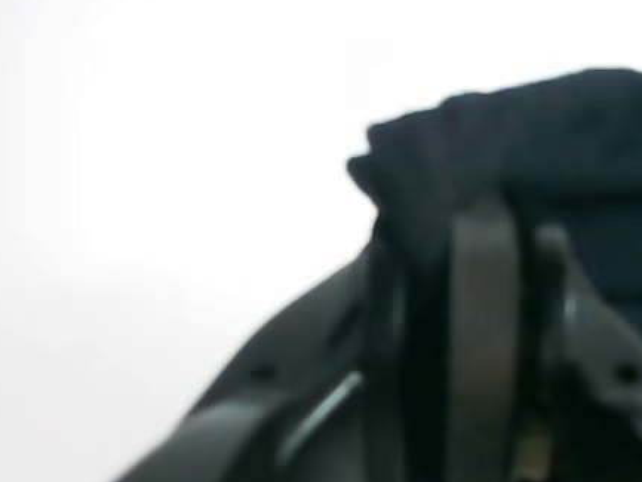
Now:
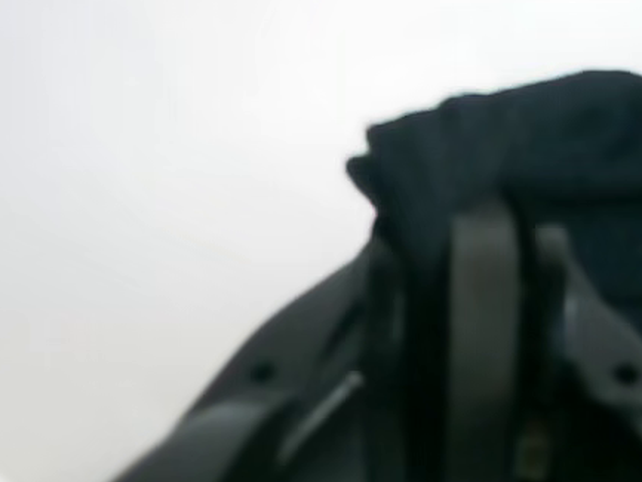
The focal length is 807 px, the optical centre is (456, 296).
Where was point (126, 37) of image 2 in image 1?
[267, 270]
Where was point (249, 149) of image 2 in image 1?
hidden
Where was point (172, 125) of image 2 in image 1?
hidden
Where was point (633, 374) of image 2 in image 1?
on the gripper
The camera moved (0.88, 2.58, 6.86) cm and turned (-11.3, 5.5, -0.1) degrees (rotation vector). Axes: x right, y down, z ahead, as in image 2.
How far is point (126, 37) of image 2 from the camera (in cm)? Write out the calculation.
Match in image 1: (267, 270)
Lens distortion: small
Corrected for the turn = (267, 270) rotated by (11.3, -5.5, 0.1) degrees = (177, 104)
Parallax in y = 104 - 37 = 67 px
Pixels from centre = 104 - 296 = -192 px
Depth = (focal length * move down - pixels from centre * move ahead) / parallax = (807 * 2.58 - (-192) * 6.86) / 67 = (2082.06 - (-1317.12)) / 67 = 3399.18 / 67 = 50.7 cm
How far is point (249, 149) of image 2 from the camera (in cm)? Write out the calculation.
Match in image 1: hidden, so can't triangulate
Estimated depth: about 58.0 cm
